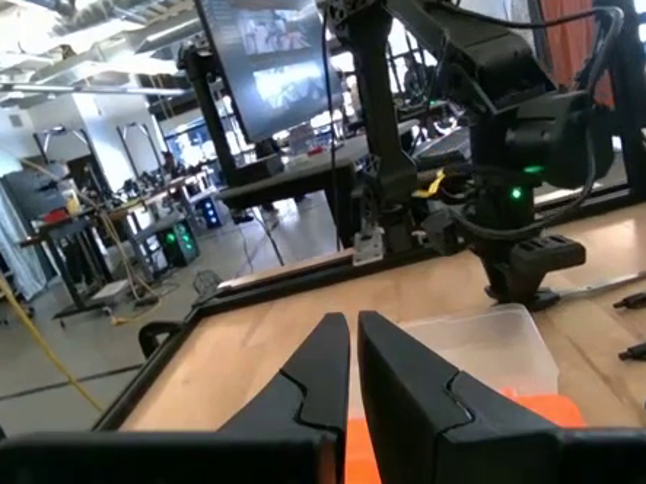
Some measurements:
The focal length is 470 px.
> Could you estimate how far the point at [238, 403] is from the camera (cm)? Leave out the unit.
51.6
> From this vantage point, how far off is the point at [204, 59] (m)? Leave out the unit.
1.303
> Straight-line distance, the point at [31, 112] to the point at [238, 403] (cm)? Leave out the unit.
551.7
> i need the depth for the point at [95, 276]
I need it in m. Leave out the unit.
4.555
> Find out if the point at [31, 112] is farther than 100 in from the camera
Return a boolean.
true
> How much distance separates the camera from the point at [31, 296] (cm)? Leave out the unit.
477.4
